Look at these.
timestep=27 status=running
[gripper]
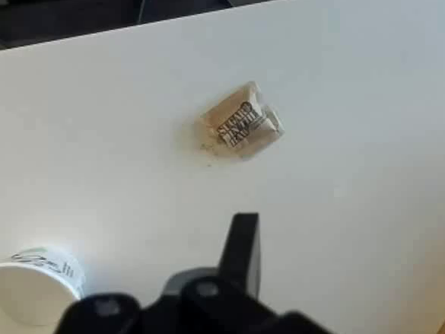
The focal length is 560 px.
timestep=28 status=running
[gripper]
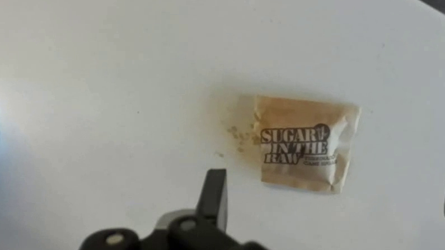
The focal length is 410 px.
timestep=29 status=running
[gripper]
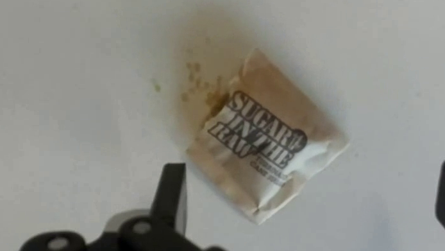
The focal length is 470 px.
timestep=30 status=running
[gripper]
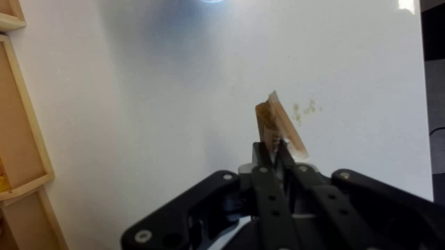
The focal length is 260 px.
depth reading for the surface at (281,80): 251 mm.
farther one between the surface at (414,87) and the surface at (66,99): The surface at (66,99).
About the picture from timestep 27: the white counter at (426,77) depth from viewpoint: 472 mm.
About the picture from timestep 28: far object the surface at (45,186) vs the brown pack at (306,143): The surface at (45,186).
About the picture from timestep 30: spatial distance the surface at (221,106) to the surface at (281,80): 66 mm.
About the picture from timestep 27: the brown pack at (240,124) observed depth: 450 mm.
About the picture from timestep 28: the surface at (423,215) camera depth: 217 mm.
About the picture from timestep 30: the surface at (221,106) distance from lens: 264 mm.
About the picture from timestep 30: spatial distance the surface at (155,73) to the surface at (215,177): 181 mm.
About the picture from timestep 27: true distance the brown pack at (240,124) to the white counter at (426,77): 171 mm.
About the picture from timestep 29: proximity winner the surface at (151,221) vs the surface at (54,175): The surface at (151,221).
